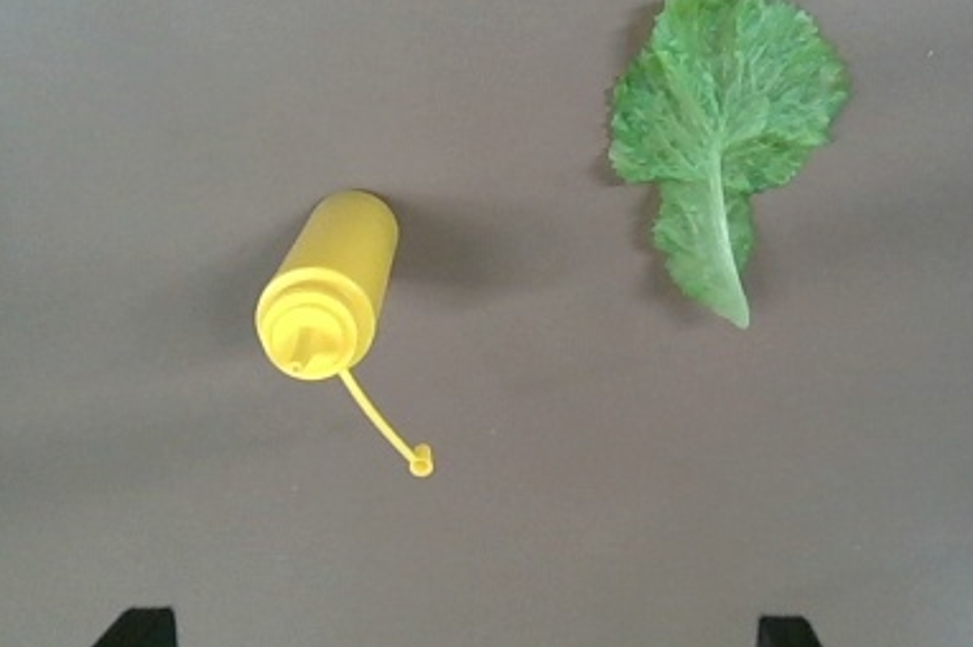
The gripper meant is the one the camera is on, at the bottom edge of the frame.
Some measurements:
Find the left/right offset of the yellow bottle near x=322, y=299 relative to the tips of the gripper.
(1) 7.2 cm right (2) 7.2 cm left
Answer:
2
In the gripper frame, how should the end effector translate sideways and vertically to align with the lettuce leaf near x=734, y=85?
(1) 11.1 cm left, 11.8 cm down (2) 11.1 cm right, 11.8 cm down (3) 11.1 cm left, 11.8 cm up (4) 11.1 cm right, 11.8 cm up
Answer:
4
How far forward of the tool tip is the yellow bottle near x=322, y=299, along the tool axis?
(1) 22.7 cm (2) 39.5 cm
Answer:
1
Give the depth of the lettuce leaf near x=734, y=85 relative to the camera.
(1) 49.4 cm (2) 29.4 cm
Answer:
1
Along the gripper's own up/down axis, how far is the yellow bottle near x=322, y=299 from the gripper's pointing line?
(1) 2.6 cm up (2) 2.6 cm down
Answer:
1
